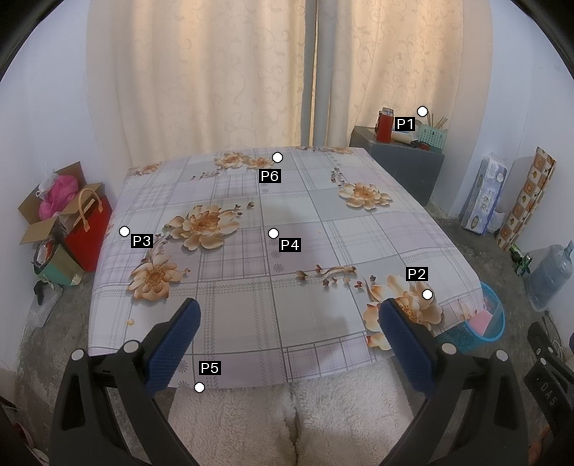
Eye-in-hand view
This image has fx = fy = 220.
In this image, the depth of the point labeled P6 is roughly 56 cm.
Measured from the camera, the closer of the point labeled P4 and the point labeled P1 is the point labeled P4.
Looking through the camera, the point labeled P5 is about 18 cm away.
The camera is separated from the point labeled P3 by 34 cm.
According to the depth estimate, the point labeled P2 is 25 cm from the camera.
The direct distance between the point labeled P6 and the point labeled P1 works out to 124 cm.
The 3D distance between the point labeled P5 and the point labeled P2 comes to 30 cm.
